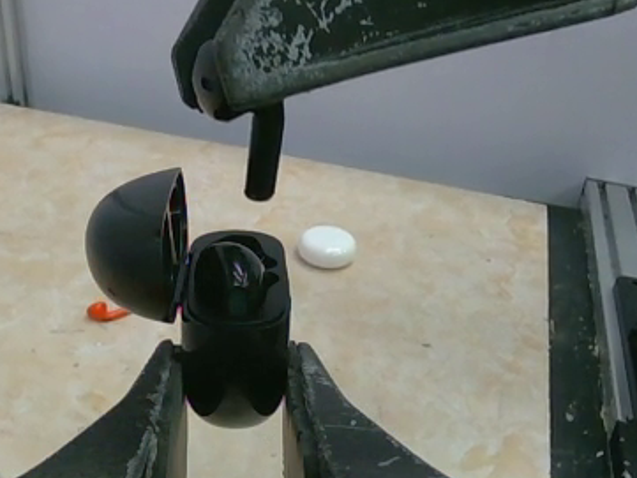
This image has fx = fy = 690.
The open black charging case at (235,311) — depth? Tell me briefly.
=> The open black charging case at (235,311) sits about 123 mm away.
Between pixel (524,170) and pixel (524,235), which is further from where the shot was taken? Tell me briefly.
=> Looks like pixel (524,170).
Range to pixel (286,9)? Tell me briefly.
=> 119 mm from the camera.
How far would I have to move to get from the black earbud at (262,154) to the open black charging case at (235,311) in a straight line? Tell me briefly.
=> The distance is about 32 mm.
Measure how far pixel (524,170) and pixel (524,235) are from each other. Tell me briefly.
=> roughly 150 mm
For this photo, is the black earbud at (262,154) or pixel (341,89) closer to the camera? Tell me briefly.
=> the black earbud at (262,154)
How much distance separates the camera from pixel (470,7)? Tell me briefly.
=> I'd estimate 136 mm.
